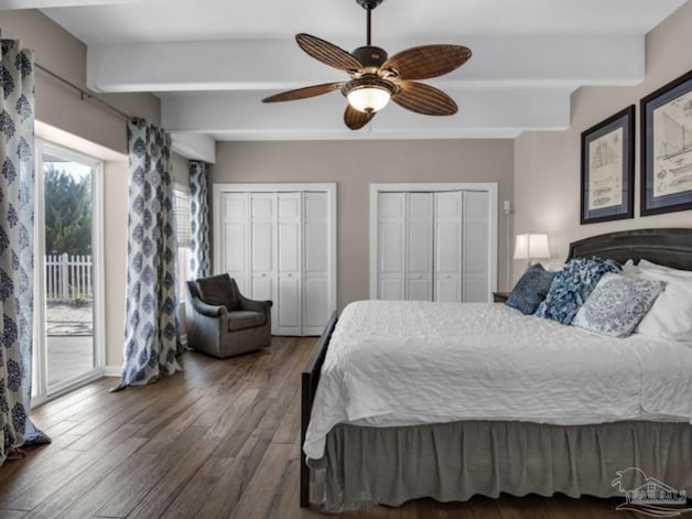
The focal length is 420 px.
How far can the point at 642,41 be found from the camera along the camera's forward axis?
2941 millimetres

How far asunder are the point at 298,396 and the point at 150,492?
1.43 metres

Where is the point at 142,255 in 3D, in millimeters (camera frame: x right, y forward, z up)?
(-1832, 3776, 39)

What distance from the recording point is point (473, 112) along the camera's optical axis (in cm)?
416

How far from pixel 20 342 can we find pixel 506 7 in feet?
11.7

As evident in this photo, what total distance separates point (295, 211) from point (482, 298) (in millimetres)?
2717

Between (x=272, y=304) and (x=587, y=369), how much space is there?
12.5 feet

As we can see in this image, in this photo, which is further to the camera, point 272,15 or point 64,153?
point 64,153

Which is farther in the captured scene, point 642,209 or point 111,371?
point 111,371

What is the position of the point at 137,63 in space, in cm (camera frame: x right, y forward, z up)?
(-156, 312, 146)

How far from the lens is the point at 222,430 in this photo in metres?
2.76

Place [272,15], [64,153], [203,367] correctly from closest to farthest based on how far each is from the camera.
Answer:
[272,15], [64,153], [203,367]

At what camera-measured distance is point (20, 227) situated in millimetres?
2451

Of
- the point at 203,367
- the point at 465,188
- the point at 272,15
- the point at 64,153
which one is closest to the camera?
the point at 272,15

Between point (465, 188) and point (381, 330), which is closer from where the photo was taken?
point (381, 330)

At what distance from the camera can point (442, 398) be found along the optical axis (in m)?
1.90

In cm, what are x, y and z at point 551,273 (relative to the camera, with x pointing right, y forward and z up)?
(158, 325, -11)

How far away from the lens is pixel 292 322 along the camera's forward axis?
5.64 m

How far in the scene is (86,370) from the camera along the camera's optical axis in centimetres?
379

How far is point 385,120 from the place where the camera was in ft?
14.0

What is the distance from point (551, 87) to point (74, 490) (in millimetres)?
4595

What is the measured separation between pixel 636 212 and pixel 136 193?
4039 mm

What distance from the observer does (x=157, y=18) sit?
109 inches
